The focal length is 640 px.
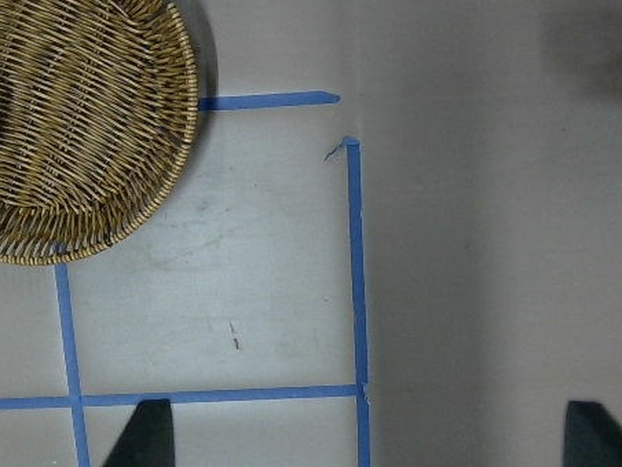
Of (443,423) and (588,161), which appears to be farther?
(443,423)

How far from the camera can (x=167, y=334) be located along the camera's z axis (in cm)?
52.6

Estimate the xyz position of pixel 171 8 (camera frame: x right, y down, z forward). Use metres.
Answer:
(-0.095, -0.152, 0.430)

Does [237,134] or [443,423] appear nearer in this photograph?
[237,134]

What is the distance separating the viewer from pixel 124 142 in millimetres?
484

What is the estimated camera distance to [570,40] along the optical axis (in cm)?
46.9

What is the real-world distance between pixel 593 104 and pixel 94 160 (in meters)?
0.380

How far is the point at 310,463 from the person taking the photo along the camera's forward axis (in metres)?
0.552

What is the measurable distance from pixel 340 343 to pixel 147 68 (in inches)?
10.33

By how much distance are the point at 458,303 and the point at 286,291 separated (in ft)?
0.453

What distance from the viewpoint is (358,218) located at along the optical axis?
50.3 cm

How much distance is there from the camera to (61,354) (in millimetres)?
531

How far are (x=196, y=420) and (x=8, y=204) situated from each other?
0.757 feet

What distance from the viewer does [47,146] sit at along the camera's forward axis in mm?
486

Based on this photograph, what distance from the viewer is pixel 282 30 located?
1.538 ft

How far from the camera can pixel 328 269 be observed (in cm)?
51.2

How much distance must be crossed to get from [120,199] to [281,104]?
0.465 ft

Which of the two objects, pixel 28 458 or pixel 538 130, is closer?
pixel 538 130

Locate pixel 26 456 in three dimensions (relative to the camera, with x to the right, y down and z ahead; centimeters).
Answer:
(-24.2, 19.0, 55.3)

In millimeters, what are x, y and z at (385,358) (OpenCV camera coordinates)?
(61, 102, 529)

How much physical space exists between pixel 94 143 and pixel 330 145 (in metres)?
0.180
